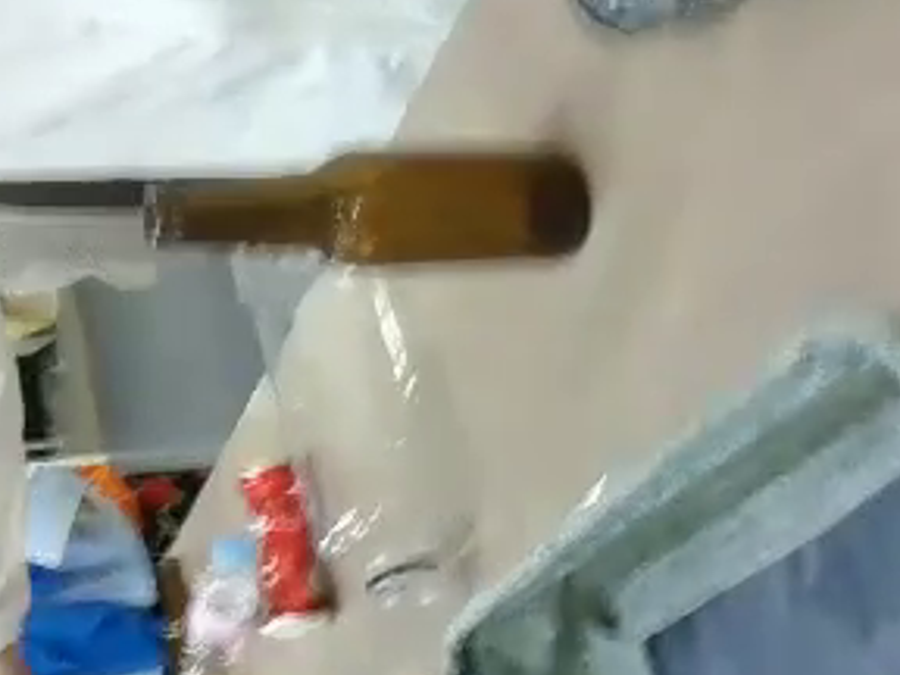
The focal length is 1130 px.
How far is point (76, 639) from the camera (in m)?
1.253
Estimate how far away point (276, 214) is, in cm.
43.1
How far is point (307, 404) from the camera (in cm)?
80.4
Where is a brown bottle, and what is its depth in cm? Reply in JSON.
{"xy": [370, 204], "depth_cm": 44.2}
